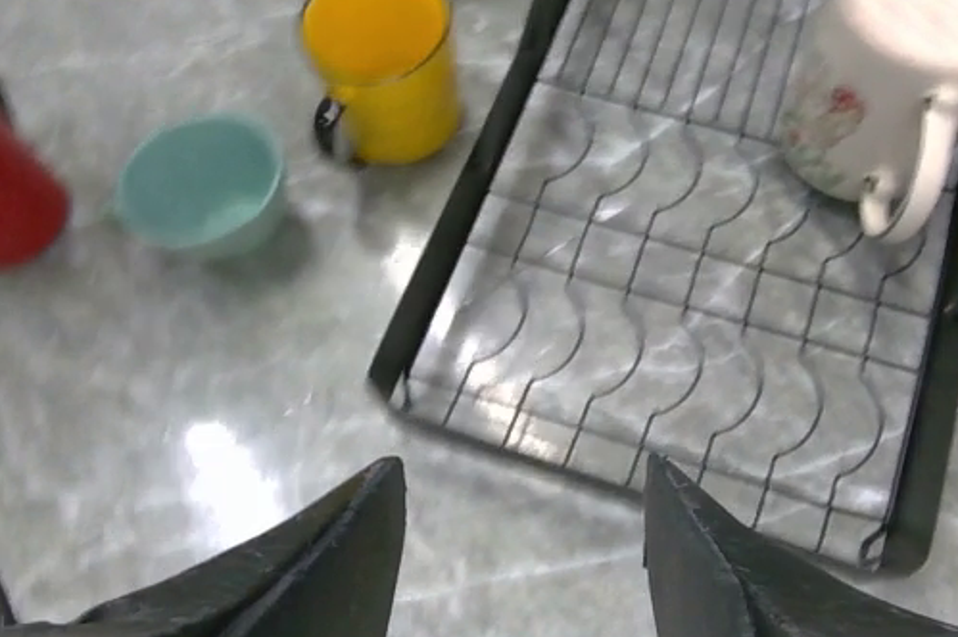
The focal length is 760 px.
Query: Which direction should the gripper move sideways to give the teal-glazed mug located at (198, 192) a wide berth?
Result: Right.
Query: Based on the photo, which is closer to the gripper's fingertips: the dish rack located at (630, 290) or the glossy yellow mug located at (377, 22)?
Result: The dish rack.
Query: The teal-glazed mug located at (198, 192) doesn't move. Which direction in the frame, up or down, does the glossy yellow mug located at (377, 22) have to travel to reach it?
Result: Down.
